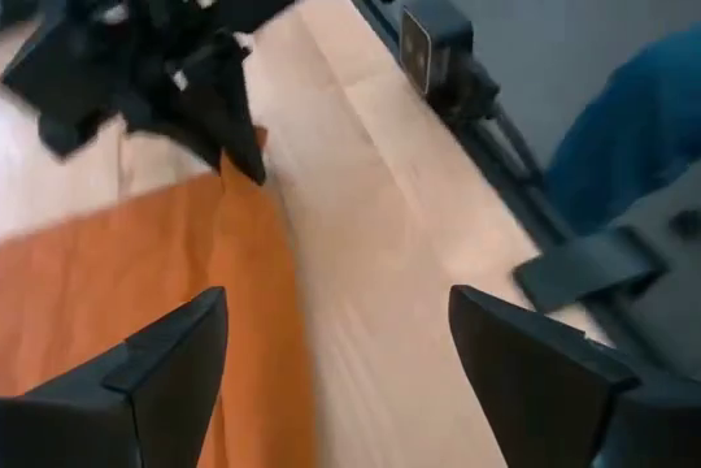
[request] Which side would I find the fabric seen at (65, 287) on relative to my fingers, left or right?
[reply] Left.
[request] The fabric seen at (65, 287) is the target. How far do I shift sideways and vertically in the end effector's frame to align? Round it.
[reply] 17 centimeters to the left; 7 centimeters down.
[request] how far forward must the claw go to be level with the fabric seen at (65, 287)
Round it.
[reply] 16 centimeters.
